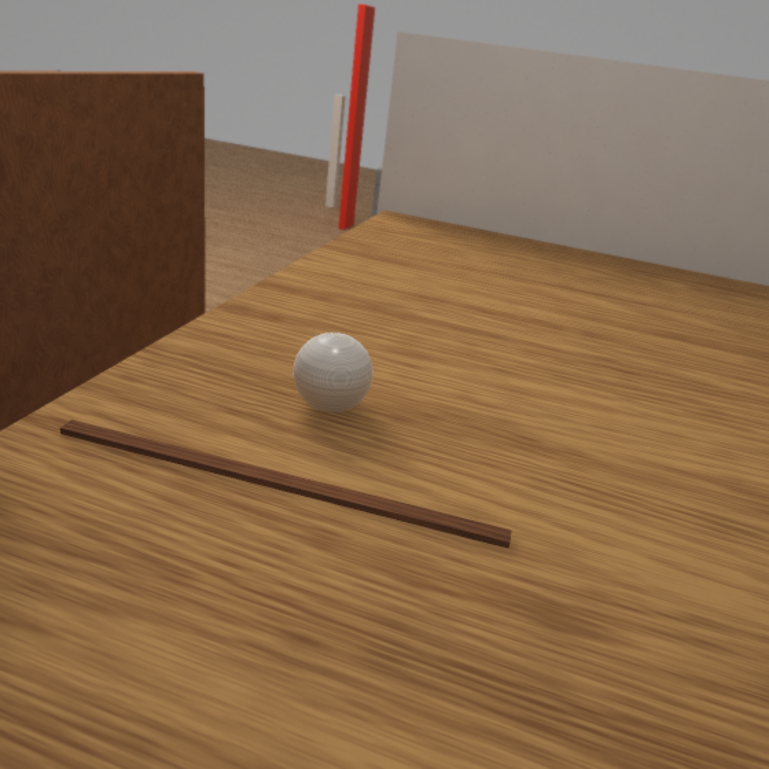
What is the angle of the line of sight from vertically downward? 63°
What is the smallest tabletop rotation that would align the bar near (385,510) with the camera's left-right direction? 14°
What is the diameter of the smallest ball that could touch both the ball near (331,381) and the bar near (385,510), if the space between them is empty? 7.0 cm
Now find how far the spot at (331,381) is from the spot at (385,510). 10.5 cm
